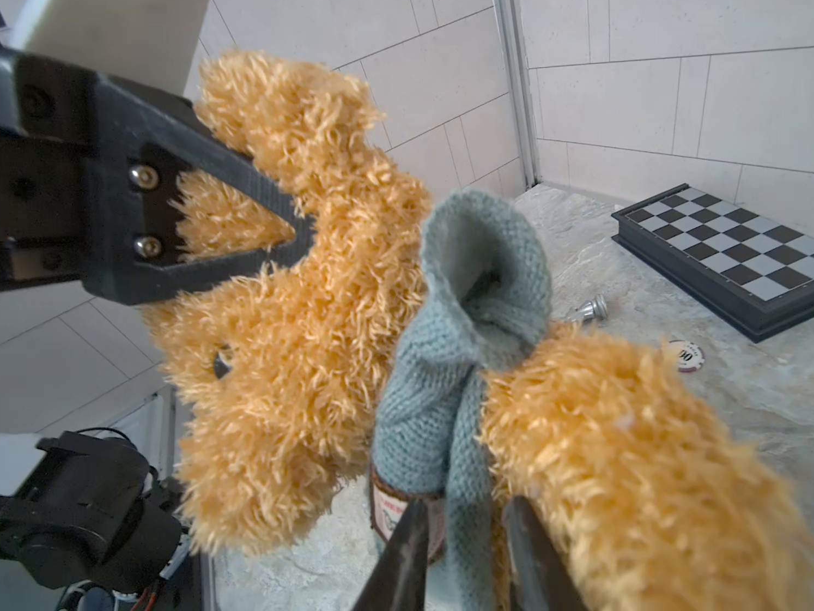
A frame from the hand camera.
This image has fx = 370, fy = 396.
Horizontal centring requires the chessboard seen at column 769, row 276 to move toward the left.
As seen in the photo, from the round token seen at column 688, row 353 the gripper is off to the left.
